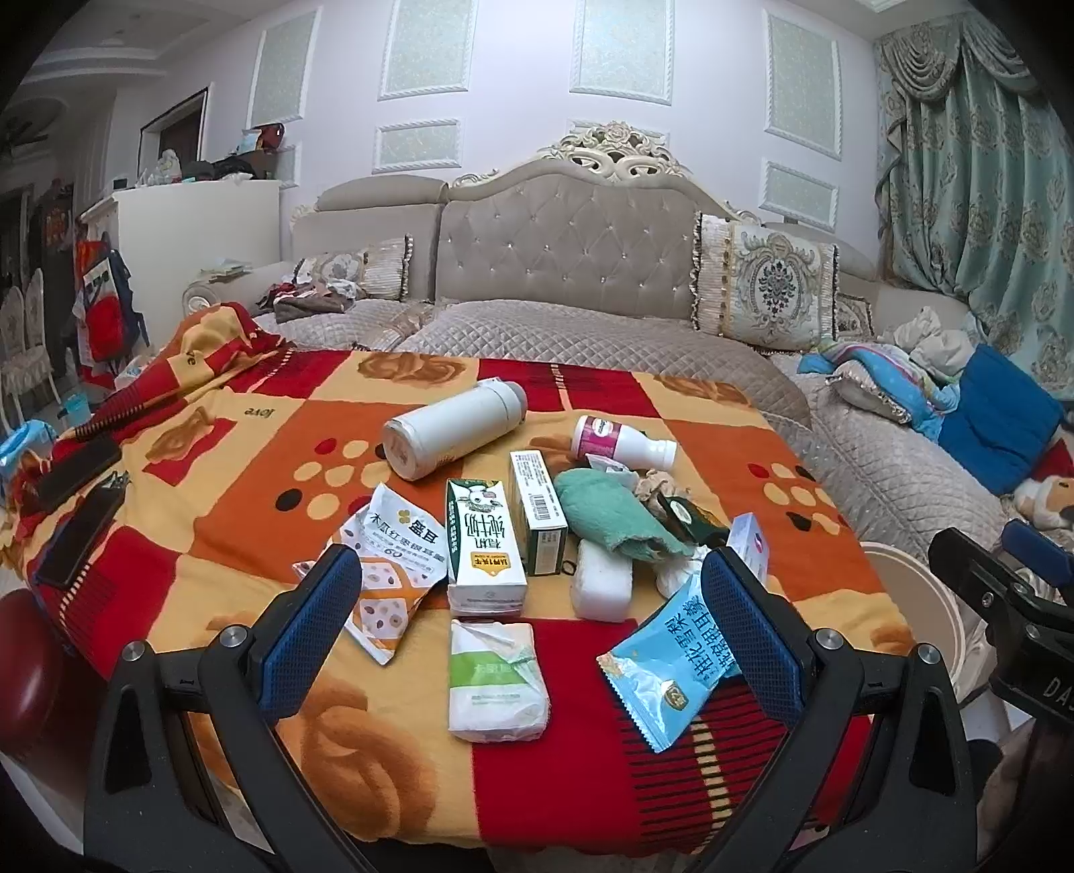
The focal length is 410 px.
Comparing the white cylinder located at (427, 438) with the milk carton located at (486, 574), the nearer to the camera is the milk carton.
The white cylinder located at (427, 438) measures 6.0 centimeters across.
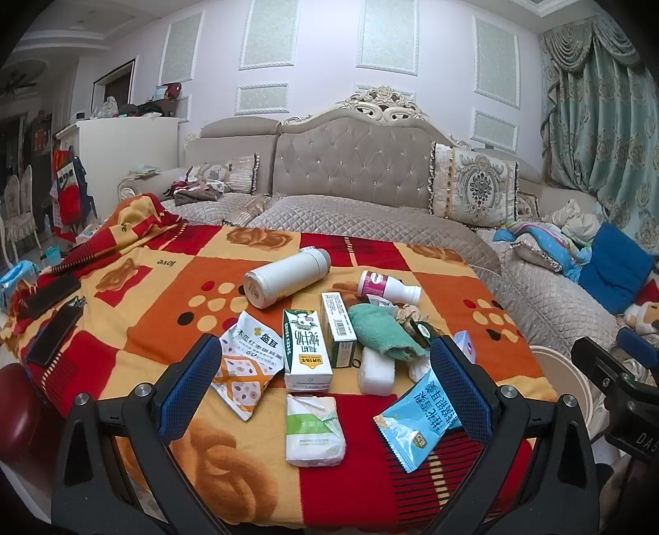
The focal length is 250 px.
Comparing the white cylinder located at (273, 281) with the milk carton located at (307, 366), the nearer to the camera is the milk carton.
